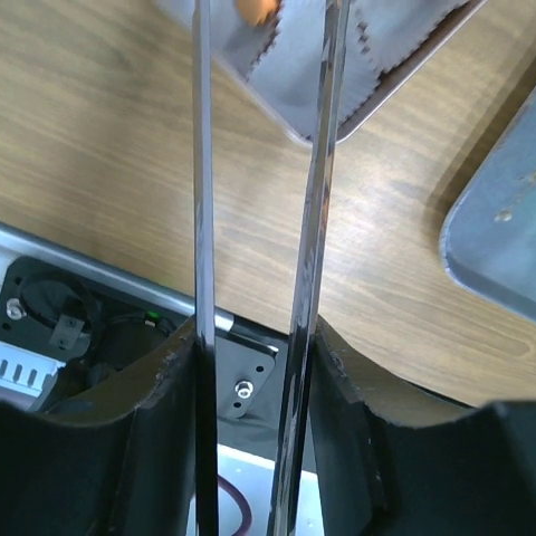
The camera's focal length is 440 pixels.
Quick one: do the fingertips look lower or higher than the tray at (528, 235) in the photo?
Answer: Lower
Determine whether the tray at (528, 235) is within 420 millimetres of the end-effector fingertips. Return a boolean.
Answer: True
